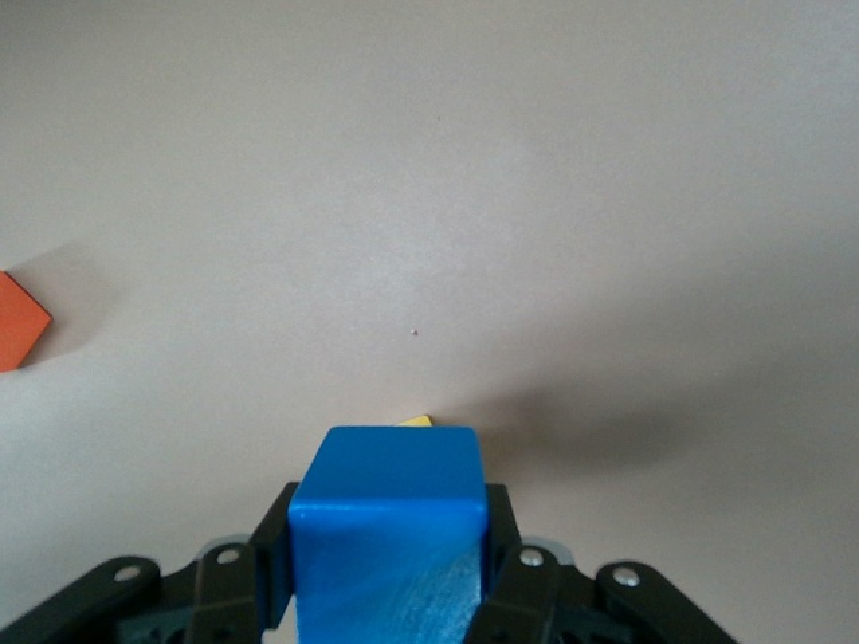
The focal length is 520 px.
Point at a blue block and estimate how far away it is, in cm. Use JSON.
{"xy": [389, 515], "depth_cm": 12.5}
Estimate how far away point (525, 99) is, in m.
0.282
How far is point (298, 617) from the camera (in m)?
0.131
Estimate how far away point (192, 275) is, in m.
0.326
